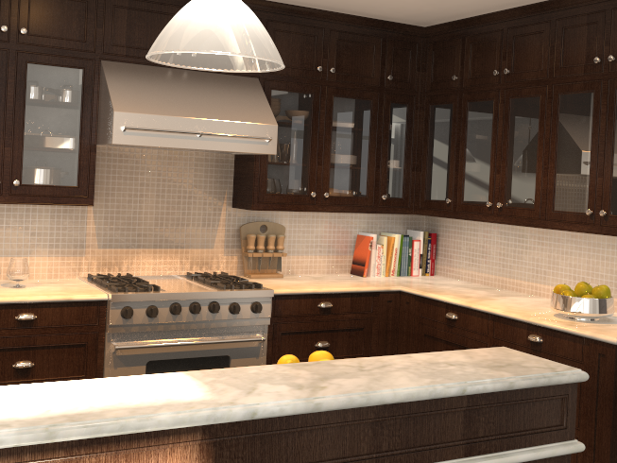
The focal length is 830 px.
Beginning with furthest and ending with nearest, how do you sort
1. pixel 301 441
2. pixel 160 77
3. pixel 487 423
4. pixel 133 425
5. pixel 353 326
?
pixel 353 326 → pixel 160 77 → pixel 487 423 → pixel 301 441 → pixel 133 425

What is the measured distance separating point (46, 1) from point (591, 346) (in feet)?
10.6

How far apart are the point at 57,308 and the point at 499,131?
2.63m

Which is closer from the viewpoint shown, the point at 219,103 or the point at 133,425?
the point at 133,425

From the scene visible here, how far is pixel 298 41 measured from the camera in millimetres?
5055

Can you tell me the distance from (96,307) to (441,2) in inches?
99.2

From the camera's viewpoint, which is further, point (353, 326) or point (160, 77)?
point (353, 326)

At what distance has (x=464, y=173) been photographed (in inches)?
202

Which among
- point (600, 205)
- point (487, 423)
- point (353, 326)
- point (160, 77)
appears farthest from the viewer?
point (353, 326)

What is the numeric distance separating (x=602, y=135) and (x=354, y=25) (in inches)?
71.2

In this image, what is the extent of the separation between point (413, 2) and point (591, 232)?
5.42 ft

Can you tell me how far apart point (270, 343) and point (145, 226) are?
103 cm

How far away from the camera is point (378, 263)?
18.3 feet

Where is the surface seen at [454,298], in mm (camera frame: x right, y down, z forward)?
(834, 378, 4744)

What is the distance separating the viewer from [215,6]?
183cm

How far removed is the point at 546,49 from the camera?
14.8 feet

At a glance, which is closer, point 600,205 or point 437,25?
point 600,205

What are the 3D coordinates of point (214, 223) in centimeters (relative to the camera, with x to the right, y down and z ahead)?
(-58, -5, 521)

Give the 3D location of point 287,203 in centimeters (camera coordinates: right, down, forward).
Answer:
(-13, -17, 510)

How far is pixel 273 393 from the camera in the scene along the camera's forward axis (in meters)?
1.80

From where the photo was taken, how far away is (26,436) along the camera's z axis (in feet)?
4.92

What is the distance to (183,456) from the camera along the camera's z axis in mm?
1671

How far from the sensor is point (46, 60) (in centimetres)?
437
